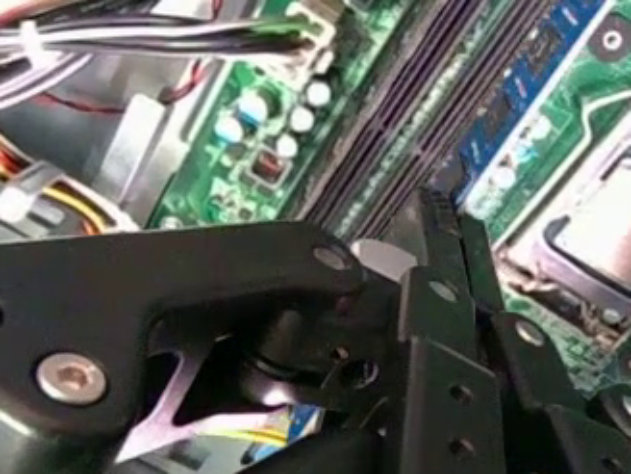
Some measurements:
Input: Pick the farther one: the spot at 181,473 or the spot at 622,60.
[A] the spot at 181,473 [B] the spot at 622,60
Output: [A] the spot at 181,473
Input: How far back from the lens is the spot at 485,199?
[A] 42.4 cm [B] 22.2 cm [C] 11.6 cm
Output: [B] 22.2 cm
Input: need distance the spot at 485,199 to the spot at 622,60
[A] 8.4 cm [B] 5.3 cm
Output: [B] 5.3 cm
